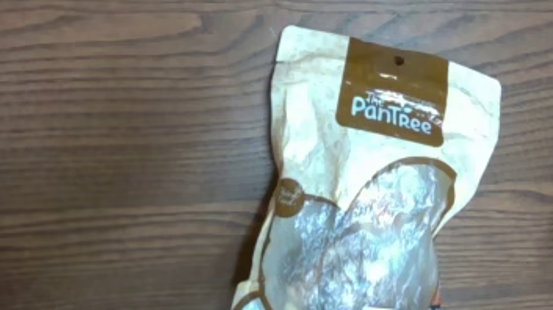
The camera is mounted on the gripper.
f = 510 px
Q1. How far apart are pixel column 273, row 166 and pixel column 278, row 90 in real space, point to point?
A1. about 51 mm

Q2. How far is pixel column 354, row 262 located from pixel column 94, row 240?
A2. about 165 mm

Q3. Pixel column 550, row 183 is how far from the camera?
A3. about 348 mm

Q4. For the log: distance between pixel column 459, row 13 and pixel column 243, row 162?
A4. about 181 mm

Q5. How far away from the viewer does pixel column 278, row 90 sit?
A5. about 326 mm

